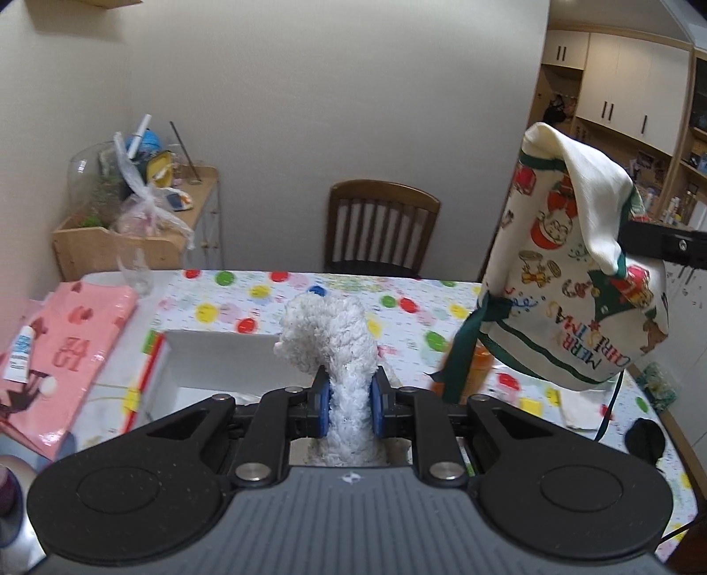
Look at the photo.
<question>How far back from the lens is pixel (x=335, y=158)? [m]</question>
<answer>~1.158 m.</answer>
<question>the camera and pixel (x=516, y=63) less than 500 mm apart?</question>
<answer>No.</answer>
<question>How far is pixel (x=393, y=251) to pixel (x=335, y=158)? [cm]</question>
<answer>~46.6 cm.</answer>
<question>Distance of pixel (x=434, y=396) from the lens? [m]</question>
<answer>~0.096 m.</answer>
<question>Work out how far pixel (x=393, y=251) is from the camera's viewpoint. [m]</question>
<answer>~1.396 m.</answer>
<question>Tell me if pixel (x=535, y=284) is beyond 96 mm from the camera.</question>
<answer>Yes.</answer>
